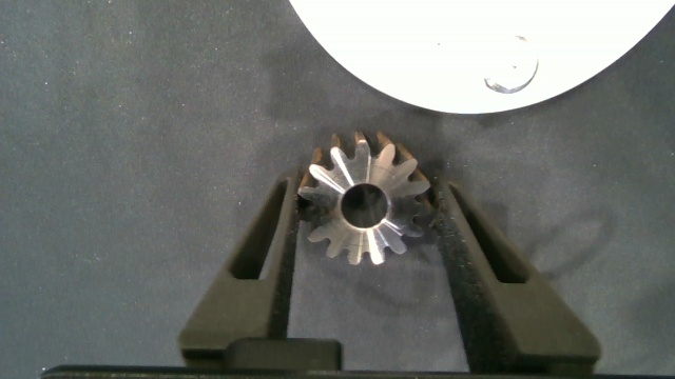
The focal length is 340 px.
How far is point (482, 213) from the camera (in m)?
0.100
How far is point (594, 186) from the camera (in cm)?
13.4
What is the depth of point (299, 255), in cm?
14.1
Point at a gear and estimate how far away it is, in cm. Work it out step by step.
Pixel: (366, 174)
Edge pixels: (321, 165), (404, 234)
Span in the image = √((404 - 321)² + (234 - 165)²) = 108 px
True span ≈ 3.7 cm
Depth = focal length × true span / span in the image = 340 × 3.7 / 108 = 11.6 cm
